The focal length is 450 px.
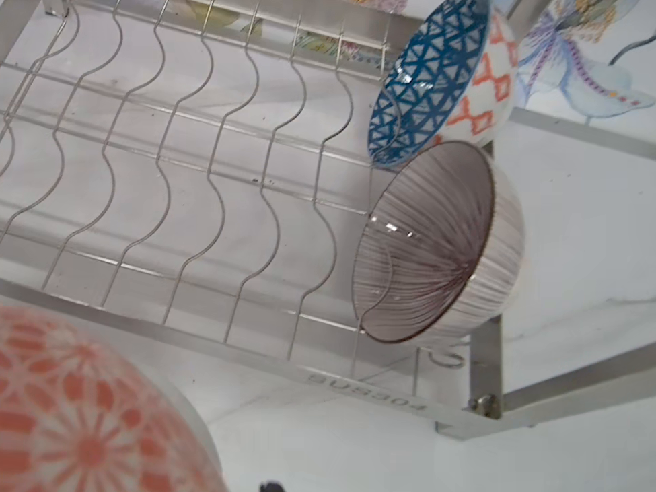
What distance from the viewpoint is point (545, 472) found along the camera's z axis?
0.33m

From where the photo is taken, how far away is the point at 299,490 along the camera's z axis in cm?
27.7

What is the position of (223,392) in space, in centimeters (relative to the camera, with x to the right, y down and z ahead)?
(-7.0, 8.9, 28.6)

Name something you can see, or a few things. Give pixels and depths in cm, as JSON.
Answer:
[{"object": "purple-lined bowl", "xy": [436, 248], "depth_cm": 31.0}, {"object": "blue-triangle bowl", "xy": [429, 76], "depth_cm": 37.4}]

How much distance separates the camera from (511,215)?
0.23m

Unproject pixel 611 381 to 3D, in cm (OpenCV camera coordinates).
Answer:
(10.6, 5.0, 20.6)

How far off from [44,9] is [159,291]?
0.29 m

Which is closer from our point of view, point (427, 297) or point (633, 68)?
point (427, 297)

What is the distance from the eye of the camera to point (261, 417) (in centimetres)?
28.7

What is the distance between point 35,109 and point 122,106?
7.2 cm

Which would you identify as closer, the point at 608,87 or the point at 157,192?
the point at 157,192

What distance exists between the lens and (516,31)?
1.216 ft

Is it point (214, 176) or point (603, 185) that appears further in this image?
point (603, 185)

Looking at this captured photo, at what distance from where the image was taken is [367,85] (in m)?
0.43

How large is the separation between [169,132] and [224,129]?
46mm

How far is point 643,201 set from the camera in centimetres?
46.4

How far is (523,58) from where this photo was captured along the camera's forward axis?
48.6cm

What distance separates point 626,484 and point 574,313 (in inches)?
4.25
